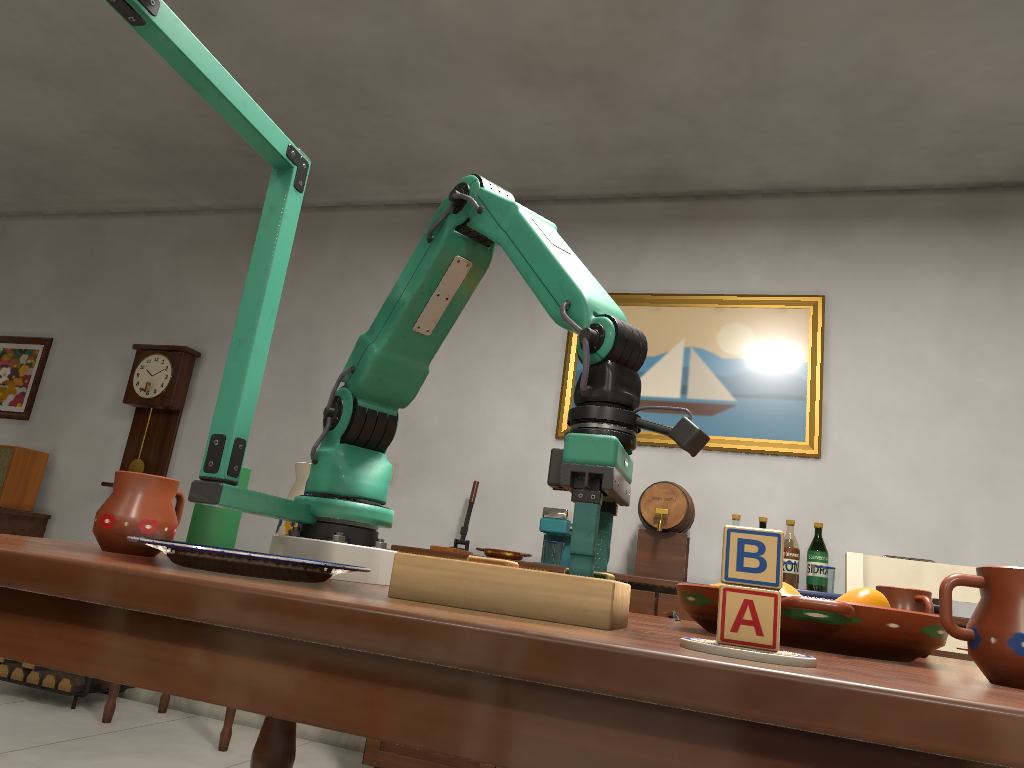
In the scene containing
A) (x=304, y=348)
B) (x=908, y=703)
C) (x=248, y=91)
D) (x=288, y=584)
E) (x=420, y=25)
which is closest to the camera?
(x=908, y=703)

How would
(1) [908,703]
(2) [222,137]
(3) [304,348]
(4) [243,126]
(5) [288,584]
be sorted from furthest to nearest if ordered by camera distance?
(3) [304,348], (2) [222,137], (4) [243,126], (5) [288,584], (1) [908,703]

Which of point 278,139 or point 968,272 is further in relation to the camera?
point 968,272

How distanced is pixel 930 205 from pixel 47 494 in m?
4.611

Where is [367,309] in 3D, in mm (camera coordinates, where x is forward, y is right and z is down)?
(3809, -740, -382)

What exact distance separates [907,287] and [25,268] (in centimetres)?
491.6

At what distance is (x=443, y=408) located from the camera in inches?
138.92

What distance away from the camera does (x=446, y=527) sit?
3.357 meters

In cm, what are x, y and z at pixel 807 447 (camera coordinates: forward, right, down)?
(300.1, 119.2, 25.6)

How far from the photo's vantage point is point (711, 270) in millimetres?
3342

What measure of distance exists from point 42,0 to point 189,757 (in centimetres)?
286.1

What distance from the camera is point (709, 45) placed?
8.299 feet

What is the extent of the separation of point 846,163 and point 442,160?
69.10 inches

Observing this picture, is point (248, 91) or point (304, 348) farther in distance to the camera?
point (304, 348)

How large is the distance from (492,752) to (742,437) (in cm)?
277.5

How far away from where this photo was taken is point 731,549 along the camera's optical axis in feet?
1.683

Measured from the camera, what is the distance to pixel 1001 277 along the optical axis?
9.797 ft

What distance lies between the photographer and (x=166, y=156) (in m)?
3.774

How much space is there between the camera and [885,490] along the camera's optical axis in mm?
2888

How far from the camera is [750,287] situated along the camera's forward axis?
3269 mm

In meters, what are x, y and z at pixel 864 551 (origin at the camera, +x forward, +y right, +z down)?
(2.849, 1.351, 0.642)

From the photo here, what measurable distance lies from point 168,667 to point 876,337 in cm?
307.2

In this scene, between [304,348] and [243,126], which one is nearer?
[243,126]
